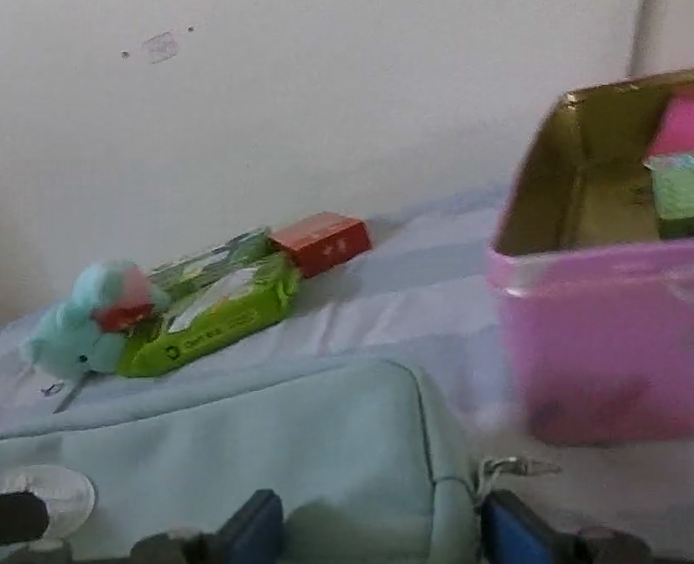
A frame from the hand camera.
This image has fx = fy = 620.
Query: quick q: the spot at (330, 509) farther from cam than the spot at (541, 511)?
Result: Nope.
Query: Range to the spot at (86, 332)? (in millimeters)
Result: Approximately 410 mm.
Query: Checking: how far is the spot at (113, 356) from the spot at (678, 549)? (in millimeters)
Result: Approximately 373 mm.
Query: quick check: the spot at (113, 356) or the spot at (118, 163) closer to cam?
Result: The spot at (113, 356).
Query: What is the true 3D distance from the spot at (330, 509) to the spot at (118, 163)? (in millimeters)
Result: Approximately 528 mm.
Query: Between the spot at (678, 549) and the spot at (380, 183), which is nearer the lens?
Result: The spot at (678, 549).
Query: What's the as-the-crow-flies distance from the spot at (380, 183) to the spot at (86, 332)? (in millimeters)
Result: Approximately 264 mm.
